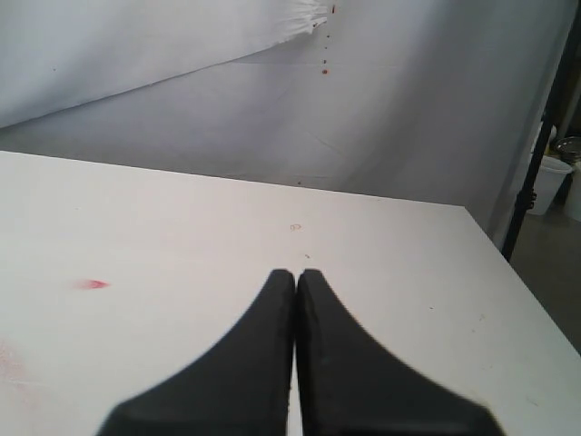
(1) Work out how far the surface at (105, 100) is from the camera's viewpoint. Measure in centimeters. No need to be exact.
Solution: roughly 94 cm
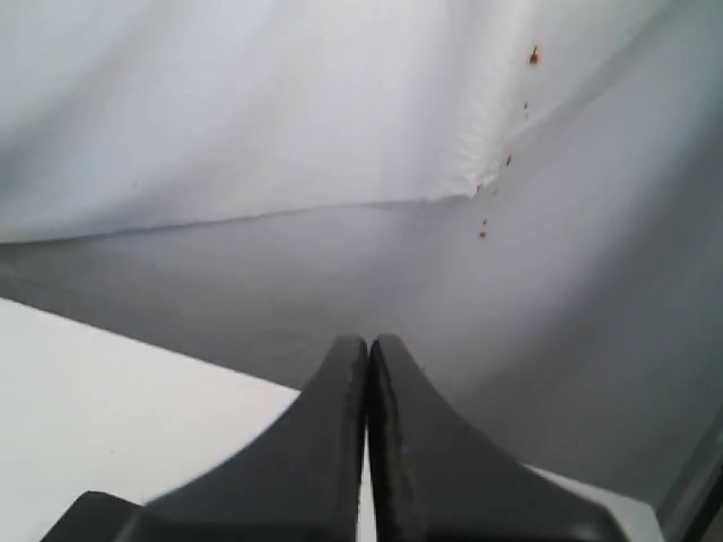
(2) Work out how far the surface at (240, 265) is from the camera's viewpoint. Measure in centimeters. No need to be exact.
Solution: roughly 93 cm
